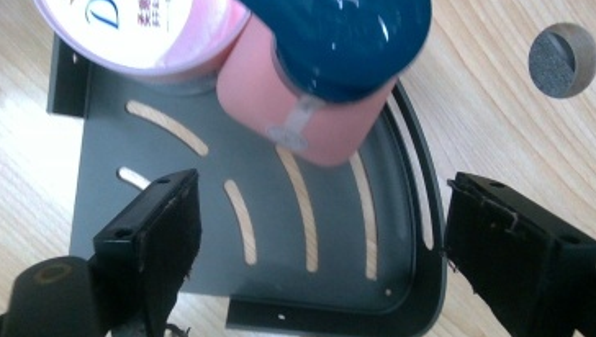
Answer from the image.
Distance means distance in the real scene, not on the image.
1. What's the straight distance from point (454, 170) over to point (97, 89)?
around 23.3cm
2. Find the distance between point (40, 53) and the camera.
around 20.8cm
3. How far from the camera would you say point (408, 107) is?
around 19.5cm
